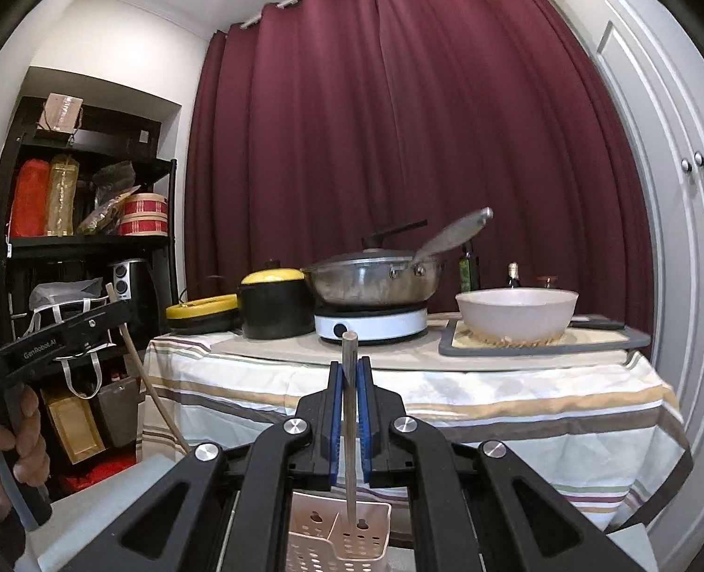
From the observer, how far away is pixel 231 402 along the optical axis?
20.02 inches

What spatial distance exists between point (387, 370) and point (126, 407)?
91.8cm

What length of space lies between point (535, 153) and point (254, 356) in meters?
0.99

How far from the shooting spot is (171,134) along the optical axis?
1080 mm

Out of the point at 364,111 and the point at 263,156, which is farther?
the point at 263,156

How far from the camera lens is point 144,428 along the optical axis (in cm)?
62.7

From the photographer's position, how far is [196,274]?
1.14 metres

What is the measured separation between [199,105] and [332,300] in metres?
1.31

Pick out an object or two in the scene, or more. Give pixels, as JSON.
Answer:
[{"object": "black shelf", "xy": [89, 245]}, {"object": "metal utensil handle", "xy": [350, 404]}]

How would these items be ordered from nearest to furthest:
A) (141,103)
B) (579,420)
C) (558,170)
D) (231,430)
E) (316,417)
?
(316,417) < (579,420) < (231,430) < (558,170) < (141,103)

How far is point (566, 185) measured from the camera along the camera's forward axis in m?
0.67

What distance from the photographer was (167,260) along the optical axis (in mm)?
1019

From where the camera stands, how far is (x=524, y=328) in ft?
1.23

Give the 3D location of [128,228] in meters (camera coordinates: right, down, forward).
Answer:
(-0.854, -0.231, 0.830)

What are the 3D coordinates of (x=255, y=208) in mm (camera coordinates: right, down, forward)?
(-385, -315, 1075)

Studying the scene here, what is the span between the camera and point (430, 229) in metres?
0.85

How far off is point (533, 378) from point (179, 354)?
2.651 feet

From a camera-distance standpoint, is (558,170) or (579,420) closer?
(579,420)
